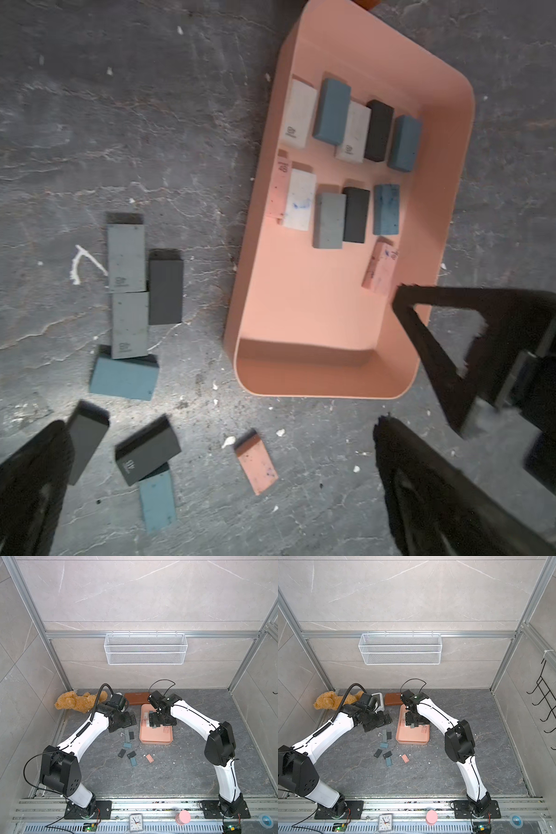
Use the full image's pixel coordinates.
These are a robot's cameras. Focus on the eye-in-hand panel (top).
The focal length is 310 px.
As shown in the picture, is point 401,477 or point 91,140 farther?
point 91,140

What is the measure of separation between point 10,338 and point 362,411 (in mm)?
318

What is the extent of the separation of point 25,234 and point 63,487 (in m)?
0.154

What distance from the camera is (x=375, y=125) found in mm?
284

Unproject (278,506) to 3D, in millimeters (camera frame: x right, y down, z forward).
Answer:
(-2, 202, 306)

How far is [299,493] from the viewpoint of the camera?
317 mm

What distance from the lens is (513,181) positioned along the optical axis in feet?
1.372

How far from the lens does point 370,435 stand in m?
0.356

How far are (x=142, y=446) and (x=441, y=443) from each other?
14.10 inches

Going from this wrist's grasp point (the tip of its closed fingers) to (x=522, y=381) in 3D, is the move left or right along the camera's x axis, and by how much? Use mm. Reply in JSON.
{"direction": "right", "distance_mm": 118}

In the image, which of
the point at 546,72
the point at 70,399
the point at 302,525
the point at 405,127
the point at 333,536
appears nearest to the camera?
the point at 70,399

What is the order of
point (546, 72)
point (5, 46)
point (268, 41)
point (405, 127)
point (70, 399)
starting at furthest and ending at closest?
point (546, 72)
point (405, 127)
point (268, 41)
point (70, 399)
point (5, 46)

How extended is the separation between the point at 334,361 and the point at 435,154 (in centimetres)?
20.3

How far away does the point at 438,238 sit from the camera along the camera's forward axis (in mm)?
306

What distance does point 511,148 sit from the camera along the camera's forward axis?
40.8 cm

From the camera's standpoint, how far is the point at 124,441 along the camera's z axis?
0.224 m

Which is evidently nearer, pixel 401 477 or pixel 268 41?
pixel 401 477

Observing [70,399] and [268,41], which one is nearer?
[70,399]

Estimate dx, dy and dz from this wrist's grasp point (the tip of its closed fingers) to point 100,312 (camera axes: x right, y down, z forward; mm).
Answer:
(-108, -24, 105)

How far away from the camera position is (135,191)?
0.659 feet

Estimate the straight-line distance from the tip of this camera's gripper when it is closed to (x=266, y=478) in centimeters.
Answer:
22.0

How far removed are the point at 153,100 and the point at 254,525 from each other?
34.7 centimetres

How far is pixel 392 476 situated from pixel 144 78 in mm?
235

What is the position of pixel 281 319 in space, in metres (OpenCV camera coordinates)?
(0.001, 0.033, 0.275)

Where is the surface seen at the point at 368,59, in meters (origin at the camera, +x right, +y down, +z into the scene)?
(0.073, -0.170, 0.269)

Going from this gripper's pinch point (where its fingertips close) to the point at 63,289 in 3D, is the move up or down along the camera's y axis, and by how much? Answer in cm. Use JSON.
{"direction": "up", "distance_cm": 4.0}

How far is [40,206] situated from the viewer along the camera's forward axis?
0.566 feet
